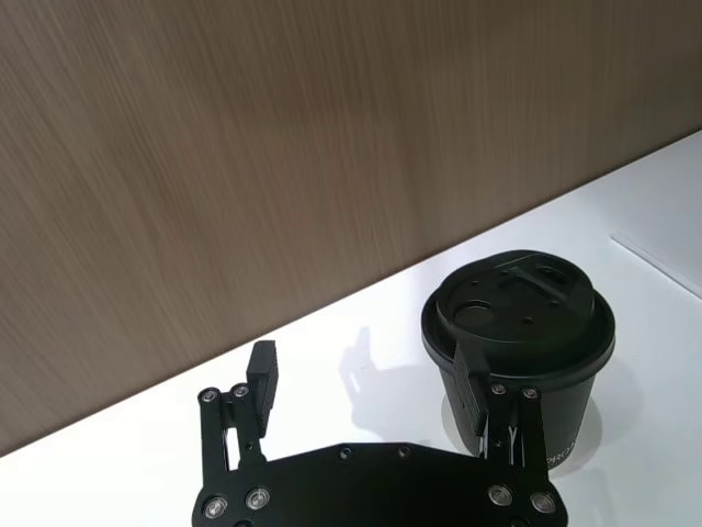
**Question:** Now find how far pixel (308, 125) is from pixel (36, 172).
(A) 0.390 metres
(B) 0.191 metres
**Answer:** B

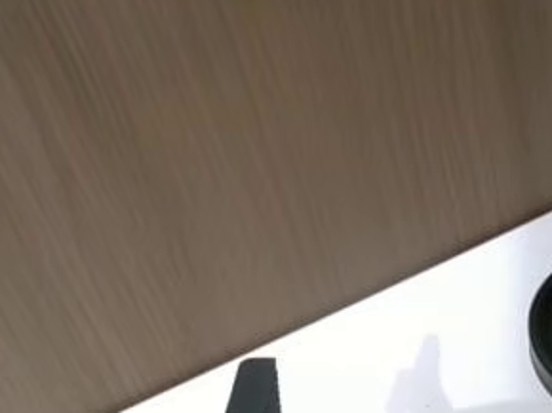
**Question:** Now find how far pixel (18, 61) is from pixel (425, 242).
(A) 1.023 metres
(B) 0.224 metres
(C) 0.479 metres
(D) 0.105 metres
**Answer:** B

